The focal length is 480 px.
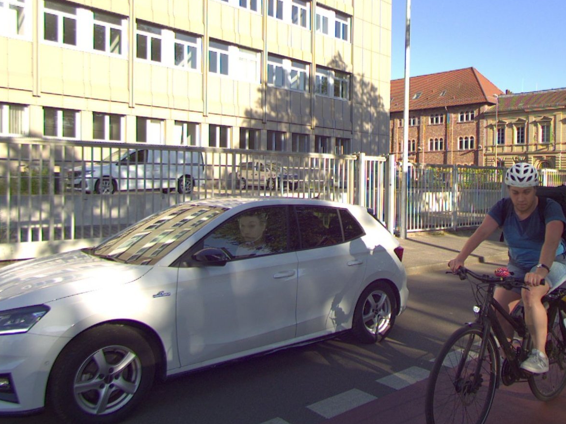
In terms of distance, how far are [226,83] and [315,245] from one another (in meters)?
28.0

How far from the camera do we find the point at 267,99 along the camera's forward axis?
33544 mm

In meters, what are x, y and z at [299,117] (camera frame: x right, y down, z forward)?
(1.22, -6.74, 35.36)

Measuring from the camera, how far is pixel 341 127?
38568 millimetres

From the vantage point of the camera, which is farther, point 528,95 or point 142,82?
point 528,95

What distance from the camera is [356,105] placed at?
130 feet

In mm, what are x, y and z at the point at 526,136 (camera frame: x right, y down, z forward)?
(29361, -8717, 55331)

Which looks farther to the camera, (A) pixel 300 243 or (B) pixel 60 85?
(B) pixel 60 85

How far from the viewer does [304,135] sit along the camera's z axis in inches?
1445

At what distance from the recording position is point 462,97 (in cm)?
6146

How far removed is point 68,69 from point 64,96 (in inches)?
54.4

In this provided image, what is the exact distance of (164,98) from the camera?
93.2ft

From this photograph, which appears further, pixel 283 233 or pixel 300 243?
pixel 300 243

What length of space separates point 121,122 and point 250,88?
9.14 m

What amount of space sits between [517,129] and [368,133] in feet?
87.5

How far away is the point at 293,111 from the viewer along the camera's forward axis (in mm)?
35100

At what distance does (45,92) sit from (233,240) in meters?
23.2

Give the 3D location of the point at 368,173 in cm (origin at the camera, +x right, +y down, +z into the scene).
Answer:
(217, -95, 1203)

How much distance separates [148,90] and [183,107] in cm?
228

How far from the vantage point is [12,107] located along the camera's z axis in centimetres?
2408

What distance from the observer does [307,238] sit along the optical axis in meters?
4.99

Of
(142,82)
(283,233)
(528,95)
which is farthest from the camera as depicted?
(528,95)

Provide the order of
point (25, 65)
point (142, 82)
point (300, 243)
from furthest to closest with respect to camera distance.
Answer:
point (142, 82) > point (25, 65) > point (300, 243)
